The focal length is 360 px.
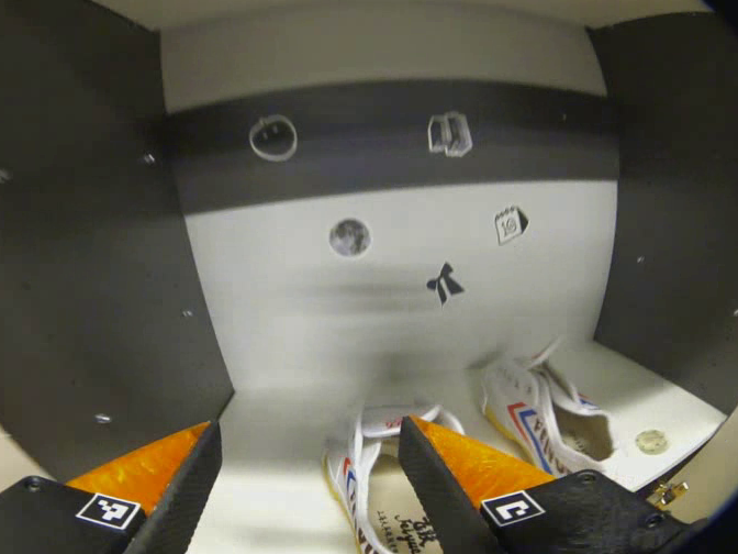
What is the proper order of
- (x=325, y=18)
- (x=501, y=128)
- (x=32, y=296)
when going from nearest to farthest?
(x=32, y=296) < (x=325, y=18) < (x=501, y=128)

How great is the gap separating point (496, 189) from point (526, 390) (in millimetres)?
219

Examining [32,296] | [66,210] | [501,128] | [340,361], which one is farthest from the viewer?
[340,361]

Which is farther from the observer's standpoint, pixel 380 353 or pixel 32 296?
pixel 380 353

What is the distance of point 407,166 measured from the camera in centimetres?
31.0

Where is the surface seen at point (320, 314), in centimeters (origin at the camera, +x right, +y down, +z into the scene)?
(-4.9, 4.4, 35.2)

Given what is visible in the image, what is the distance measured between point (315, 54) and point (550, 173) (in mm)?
274

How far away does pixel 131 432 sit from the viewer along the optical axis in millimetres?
170

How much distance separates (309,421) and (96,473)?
269 mm

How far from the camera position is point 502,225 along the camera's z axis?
34.7 cm

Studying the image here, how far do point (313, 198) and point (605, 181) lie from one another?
0.35 meters

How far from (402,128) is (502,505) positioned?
0.32m

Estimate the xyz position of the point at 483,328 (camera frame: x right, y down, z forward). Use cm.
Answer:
(13.5, 6.6, 39.1)

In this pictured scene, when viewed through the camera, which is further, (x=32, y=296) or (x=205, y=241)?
(x=205, y=241)

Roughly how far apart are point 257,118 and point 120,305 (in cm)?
21.1

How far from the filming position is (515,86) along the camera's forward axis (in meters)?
0.29

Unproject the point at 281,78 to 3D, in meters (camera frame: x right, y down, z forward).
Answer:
(-0.071, -0.202, 0.261)

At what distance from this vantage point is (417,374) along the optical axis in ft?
1.32

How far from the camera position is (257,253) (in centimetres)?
31.8

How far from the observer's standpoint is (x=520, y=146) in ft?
1.04

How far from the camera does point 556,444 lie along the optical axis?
0.557 feet

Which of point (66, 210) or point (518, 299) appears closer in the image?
point (66, 210)

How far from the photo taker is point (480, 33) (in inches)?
10.54
